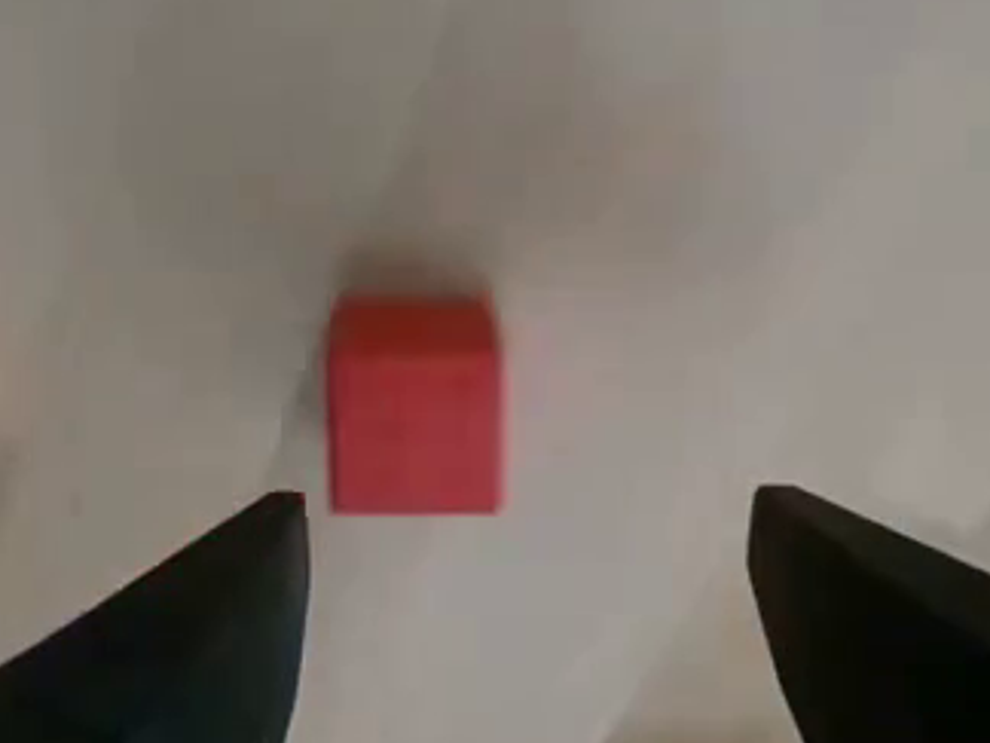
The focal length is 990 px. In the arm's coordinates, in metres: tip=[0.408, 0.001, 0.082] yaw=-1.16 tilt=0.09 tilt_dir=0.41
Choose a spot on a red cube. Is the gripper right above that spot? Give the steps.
Red cube: at (414, 405)
Where the gripper would land: (492, 404)
Gap right in the image ≈ -0.013 m
Gap up in the image ≈ -0.001 m
Image right, in the arm's axes = (cos(yaw), sin(yaw)) = (cos(-1.16), sin(-1.16)) = (0.399, -0.917)
Image up, in the arm's axes = (-sin(yaw), cos(yaw)) = (0.917, 0.399)
Move = gap right · image right + gap up · image up = -0.013 · (0.399, -0.917) + (-0.001) · (0.917, 0.399) = (-0.006, 0.012) m
New position = tip + move = (0.408, 0.001) + (-0.006, 0.012) = (0.402, 0.013) m
Length of the move = √((-0.006)² + 0.012²) = 0.013 m
Lined up (within 0.02 m)? 0.013 < 0.02, so yes
